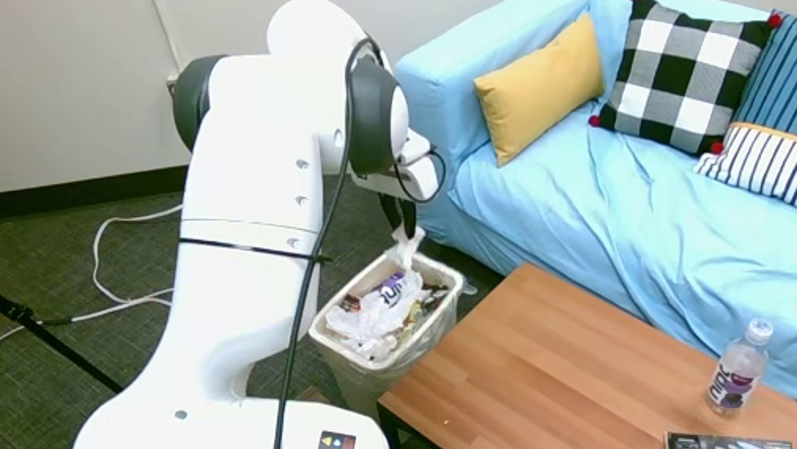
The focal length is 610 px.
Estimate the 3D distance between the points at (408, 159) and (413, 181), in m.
0.04
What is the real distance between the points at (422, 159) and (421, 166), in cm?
1.4
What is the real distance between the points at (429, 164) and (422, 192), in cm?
5.0
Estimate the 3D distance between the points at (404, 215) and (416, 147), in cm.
15.3
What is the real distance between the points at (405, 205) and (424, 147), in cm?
12.6
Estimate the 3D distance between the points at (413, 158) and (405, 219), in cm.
15.1
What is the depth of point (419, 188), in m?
1.06
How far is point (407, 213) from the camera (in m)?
1.15
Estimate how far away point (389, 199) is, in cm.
116.2
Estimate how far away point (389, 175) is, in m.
1.10
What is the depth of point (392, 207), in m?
1.17
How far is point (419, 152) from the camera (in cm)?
104.7
